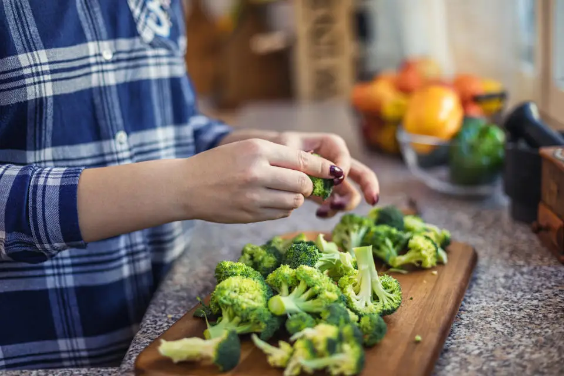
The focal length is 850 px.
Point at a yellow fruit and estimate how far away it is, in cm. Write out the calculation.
Position in the image: (433, 114)
Opposite edges: (413, 147), (452, 89)
Size in pixels = √((452 − 413)² + (147 − 89)²) = 70 px
Real size ≈ 11.6 cm
Depth = focal length × real size / size in pixels = 850 × 11.6 / 70 = 140.9 cm
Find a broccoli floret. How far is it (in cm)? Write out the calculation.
Position in the image: (205, 350)
Opposite edges: (158, 349), (240, 351)
Size in pixels = √((240 − 158)² + (351 − 349)²) = 82 px
Real size ≈ 8.2 cm
Depth = focal length × real size / size in pixels = 850 × 8.2 / 82 = 85.0 cm
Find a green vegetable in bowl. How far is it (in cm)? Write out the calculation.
Position in the image: (476, 153)
Opposite edges: (466, 185), (486, 121)
Size in pixels = √((486 − 466)² + (185 − 121)²) = 67 px
Real size ≈ 10.4 cm
Depth = focal length × real size / size in pixels = 850 × 10.4 / 67 = 131.9 cm
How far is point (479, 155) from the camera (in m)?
1.301
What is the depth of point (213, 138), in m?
1.211
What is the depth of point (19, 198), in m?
0.932
